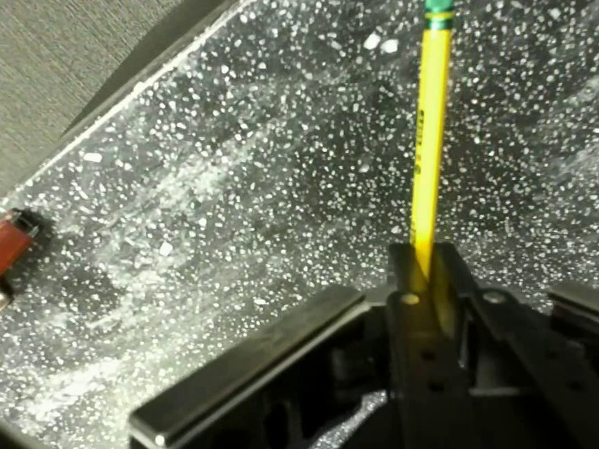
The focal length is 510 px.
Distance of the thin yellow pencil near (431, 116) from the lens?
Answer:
0.14 meters.
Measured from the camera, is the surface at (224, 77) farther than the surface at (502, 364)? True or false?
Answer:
True.
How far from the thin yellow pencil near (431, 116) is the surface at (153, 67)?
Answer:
0.11 meters.
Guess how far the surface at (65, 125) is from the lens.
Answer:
1.08 meters.
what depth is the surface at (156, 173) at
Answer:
0.20 meters.
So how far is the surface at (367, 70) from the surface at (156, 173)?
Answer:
0.09 meters.
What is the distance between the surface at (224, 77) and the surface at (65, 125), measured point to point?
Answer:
1.01 meters.
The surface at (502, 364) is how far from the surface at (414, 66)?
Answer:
0.12 meters.
